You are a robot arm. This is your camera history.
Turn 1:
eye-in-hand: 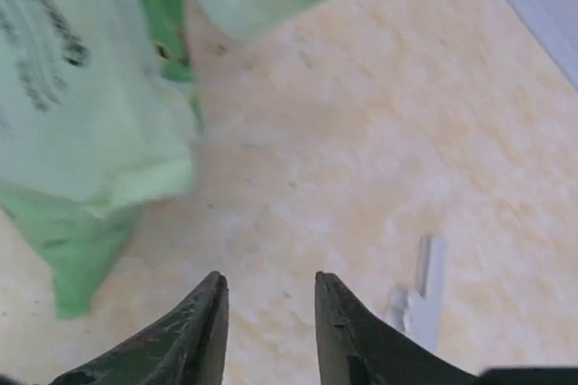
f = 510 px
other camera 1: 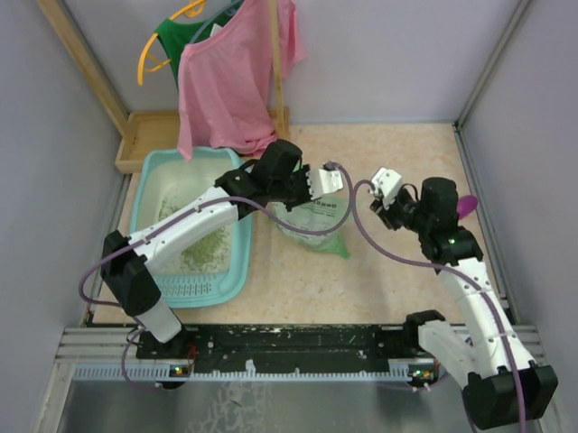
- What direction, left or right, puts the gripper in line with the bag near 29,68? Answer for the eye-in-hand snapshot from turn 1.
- Left.
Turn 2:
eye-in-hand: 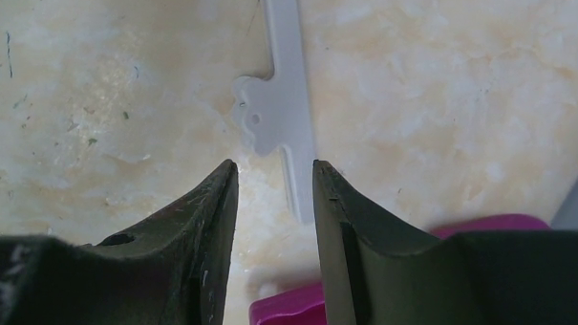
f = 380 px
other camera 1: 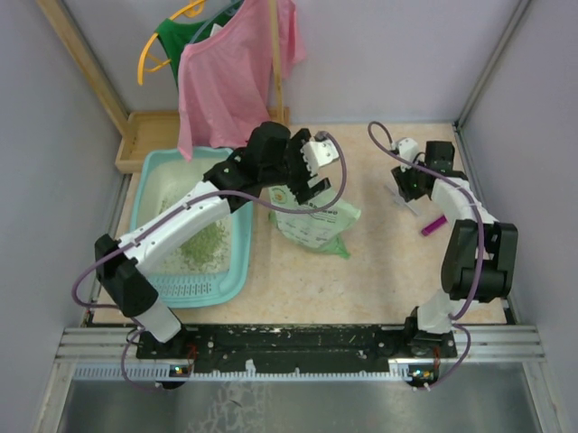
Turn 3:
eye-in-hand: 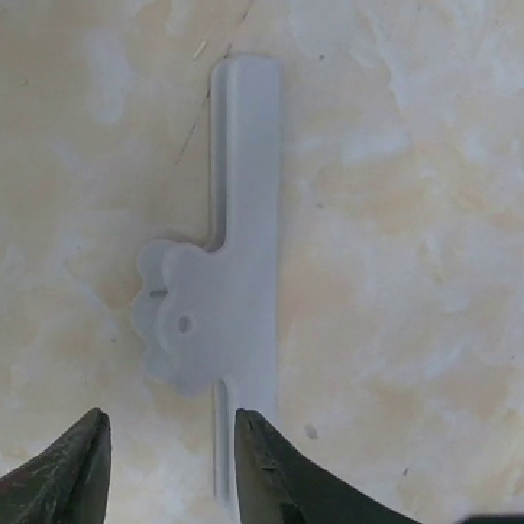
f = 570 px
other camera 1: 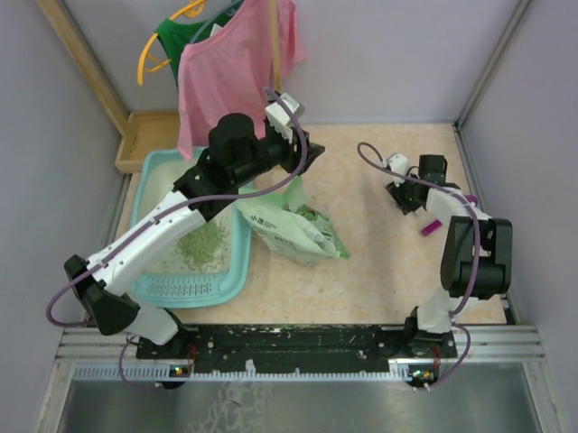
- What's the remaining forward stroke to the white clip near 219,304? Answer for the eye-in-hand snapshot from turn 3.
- 41 millimeters.
